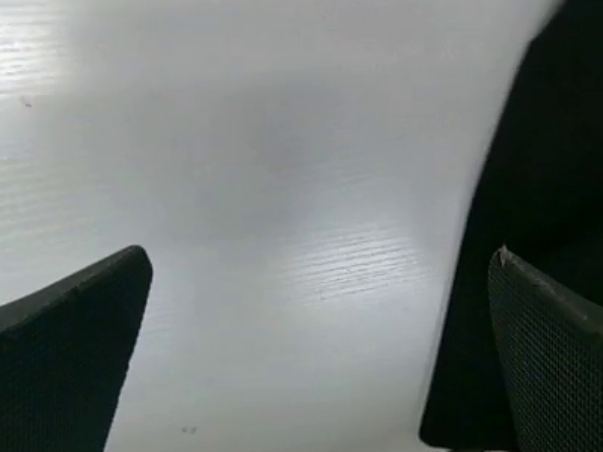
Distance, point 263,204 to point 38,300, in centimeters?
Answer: 24.6 cm
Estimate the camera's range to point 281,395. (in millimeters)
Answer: 392 mm
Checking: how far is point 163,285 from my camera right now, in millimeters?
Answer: 348 mm
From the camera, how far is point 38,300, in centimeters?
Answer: 11.1 cm
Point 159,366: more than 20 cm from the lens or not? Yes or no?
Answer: Yes
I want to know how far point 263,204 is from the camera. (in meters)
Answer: 0.354 m
